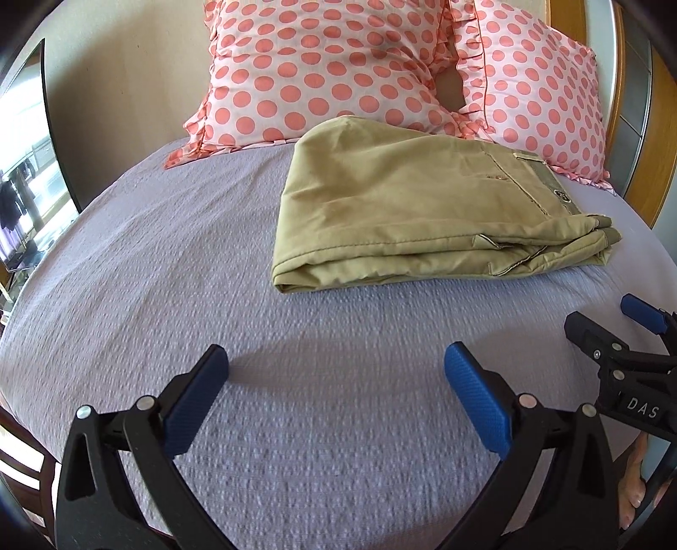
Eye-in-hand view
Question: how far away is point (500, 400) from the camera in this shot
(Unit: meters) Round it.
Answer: 0.06 meters.

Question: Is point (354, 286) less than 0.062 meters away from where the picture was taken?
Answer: No.

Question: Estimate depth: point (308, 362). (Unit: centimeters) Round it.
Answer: 11 centimeters.

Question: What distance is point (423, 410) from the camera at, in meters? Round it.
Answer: 0.10 meters.

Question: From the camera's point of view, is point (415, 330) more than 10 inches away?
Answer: No.

